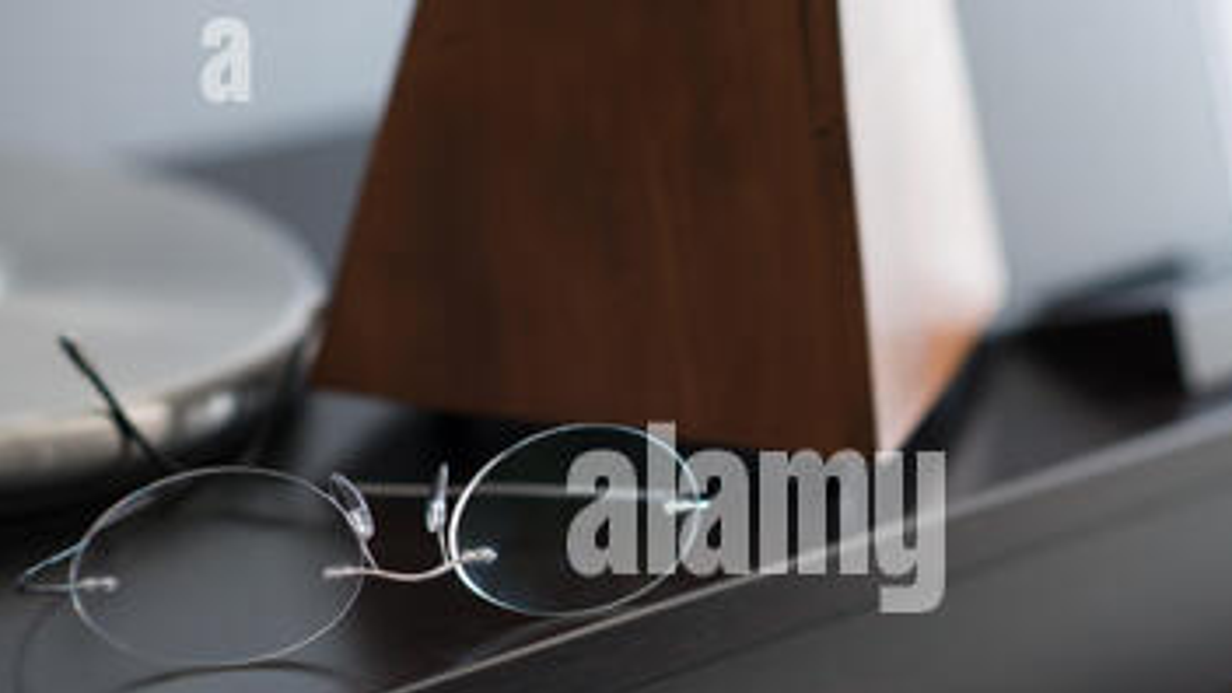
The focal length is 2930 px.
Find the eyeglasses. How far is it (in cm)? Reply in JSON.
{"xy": [320, 544], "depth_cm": 54.0}
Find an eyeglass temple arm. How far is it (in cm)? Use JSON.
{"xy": [117, 407], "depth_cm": 53.8}
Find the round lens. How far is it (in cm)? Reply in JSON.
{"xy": [218, 568], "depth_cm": 52.9}
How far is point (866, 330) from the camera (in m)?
0.55
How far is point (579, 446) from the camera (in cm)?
55.4
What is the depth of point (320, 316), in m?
0.60
